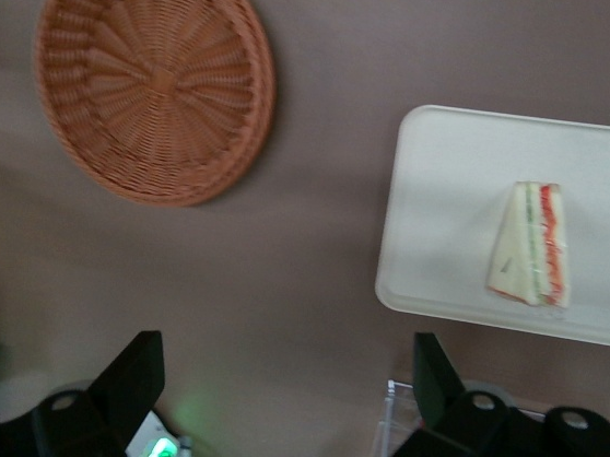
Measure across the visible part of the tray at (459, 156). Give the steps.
Real size: about 26.8 cm
Edge pixels: (521, 330), (546, 120)
Size in pixels = sqrt((546 - 521)^2 + (330 - 120)^2) = 211 px
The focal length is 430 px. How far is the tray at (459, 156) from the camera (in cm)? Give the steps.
Distance = focal length * real size / size in pixels = 430 * 26.8 / 211 = 54.6 cm
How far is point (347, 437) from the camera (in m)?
0.636
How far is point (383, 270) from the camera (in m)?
0.555
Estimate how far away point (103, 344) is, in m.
0.658
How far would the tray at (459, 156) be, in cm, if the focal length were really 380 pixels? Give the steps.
Distance = focal length * real size / size in pixels = 380 * 26.8 / 211 = 48.3 cm
